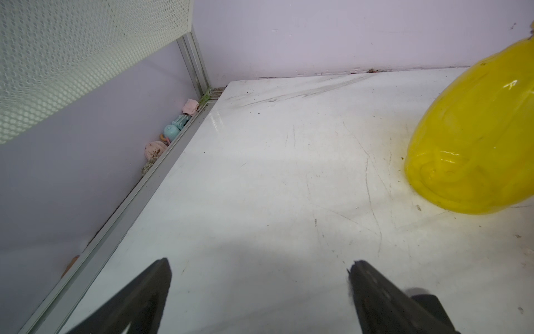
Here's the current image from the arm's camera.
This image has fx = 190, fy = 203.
How far does the yellow bottle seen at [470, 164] sit from the gripper fingertips? No need to be exact.
168 mm
